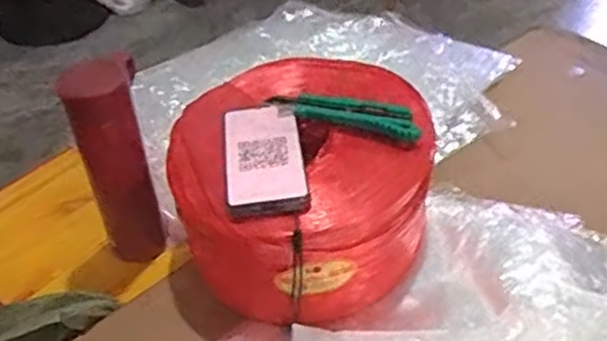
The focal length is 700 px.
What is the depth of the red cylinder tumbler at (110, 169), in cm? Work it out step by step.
Endpoints: (91, 58), (129, 262)
Real size ≈ 21.9 cm
Apparent size = √((129 − 91)² + (262 − 58)²) = 208 px
Depth = focal length × real size / apparent size = 700 × 21.9 / 208 = 73.7 cm
